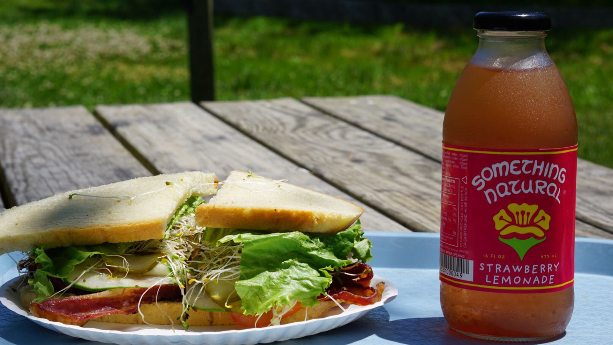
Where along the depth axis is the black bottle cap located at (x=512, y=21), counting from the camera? 0.603 meters
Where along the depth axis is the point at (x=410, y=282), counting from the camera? 0.716 meters
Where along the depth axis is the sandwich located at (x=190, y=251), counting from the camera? 0.692 meters
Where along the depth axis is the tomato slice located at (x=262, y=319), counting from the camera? 0.625 meters
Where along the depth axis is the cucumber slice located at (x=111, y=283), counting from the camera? 0.655 meters
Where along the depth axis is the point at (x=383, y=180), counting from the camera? 1.001 meters
